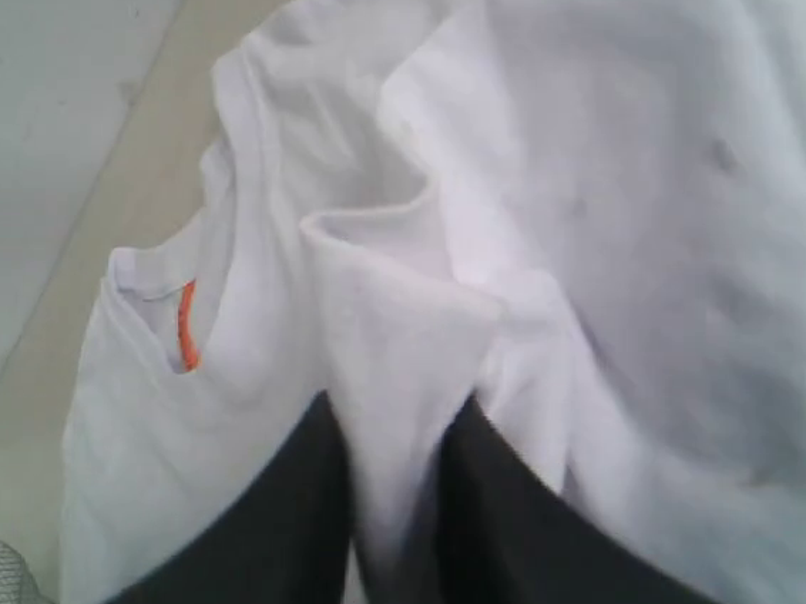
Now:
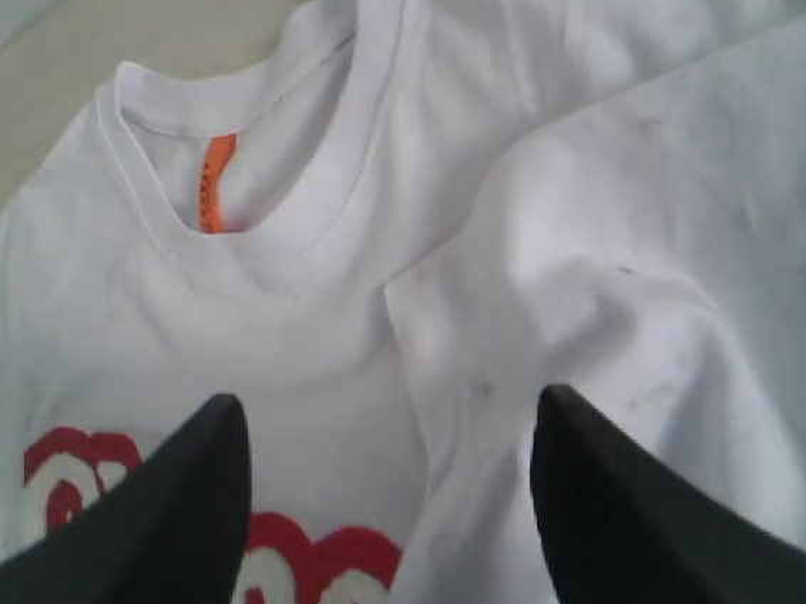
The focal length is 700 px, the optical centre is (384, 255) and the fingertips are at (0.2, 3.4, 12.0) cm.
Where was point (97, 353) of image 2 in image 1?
[141, 518]
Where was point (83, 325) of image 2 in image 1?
[130, 495]
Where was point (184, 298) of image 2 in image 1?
[187, 440]
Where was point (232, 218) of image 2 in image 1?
[202, 350]
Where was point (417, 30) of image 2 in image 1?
[272, 135]
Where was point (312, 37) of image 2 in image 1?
[217, 173]
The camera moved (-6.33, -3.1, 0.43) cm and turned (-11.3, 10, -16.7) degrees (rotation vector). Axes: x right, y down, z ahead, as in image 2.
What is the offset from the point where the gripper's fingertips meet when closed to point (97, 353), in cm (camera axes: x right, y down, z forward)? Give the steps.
Same point in image 1: (141, 518)
Lens distortion: small
With the camera's turn undone = (141, 518) rotated by (11.3, -10, 16.7) degrees = (-41, 286)
Shift in x = -41 - 97 = -138 px
Pixels from centre = -41 - 384 = -425 px
Depth = (focal length * move right - pixels from centre * move ahead) / shift = (700 * (-6.33) - (-425) * 0.43) / (-138) = (-4431 - (-182.75)) / (-138) = -4248.25 / (-138) = 30.8 cm
Right of the camera = (x - centre x) * depth / focal length = (97 - 384) * 30.8 / 700 = -12.6 cm
Down from the camera = (y - centre y) * depth / focal length = (353 - 255) * 30.8 / 700 = 4.3 cm
From the fingertips = (right, down, depth) - fingertips = (-12.6, 4.3, 30.8) - (0.2, 3.4, 12.0) = (-12.8, 0.9, 18.8) cm
Would closing now pinch that exact spot? no
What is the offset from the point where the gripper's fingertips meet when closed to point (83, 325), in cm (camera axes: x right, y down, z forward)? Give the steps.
Same point in image 1: (130, 495)
Lens distortion: small
With the camera's turn undone = (130, 495) rotated by (11.3, -10, 16.7) degrees = (-48, 261)
Shift in x = -48 - 83 = -131 px
Pixels from centre = -48 - 384 = -432 px
Depth = (focal length * move right - pixels from centre * move ahead) / shift = (700 * (-6.33) - (-432) * 0.43) / (-131) = (-4431 - (-185.76)) / (-131) = -4245.24 / (-131) = 32.4 cm
Right of the camera = (x - centre x) * depth / focal length = (83 - 384) * 32.4 / 700 = -13.9 cm
Down from the camera = (y - centre y) * depth / focal length = (325 - 255) * 32.4 / 700 = 3.2 cm
From the fingertips = (right, down, depth) - fingertips = (-13.9, 3.2, 32.4) - (0.2, 3.4, 12.0) = (-14.1, -0.2, 20.4) cm
Would closing now pinch that exact spot? no
